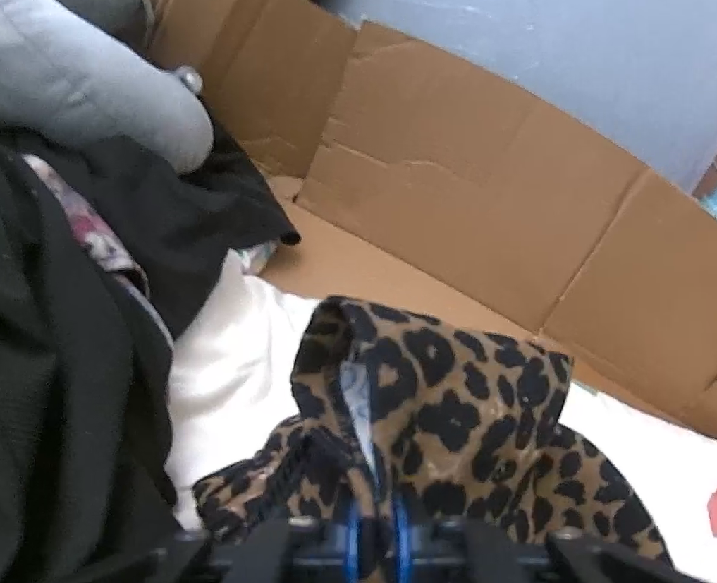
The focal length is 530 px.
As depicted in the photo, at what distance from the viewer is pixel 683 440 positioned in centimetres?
46.1

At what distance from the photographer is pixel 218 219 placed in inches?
13.02

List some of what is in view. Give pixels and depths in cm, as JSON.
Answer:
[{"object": "grey neck pillow", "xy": [60, 53], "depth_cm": 26.2}]

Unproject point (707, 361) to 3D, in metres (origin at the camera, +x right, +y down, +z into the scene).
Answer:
(0.379, 0.061, 0.478)

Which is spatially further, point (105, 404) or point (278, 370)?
point (278, 370)

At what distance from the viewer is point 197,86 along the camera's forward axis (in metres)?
0.465

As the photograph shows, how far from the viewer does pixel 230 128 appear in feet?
1.780

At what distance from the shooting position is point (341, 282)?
0.498 m

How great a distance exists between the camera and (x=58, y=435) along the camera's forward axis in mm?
172

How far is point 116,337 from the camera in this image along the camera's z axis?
21.3 centimetres

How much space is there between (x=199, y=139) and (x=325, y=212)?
0.209 m

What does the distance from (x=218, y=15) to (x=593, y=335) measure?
506 millimetres

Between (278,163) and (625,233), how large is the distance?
36.9cm

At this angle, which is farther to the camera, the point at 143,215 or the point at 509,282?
the point at 509,282

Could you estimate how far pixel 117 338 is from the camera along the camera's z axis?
8.37 inches

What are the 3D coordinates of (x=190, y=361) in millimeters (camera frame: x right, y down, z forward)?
(-106, 42, 320)

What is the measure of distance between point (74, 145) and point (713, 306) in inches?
22.50

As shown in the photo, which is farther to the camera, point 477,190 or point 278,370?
point 477,190
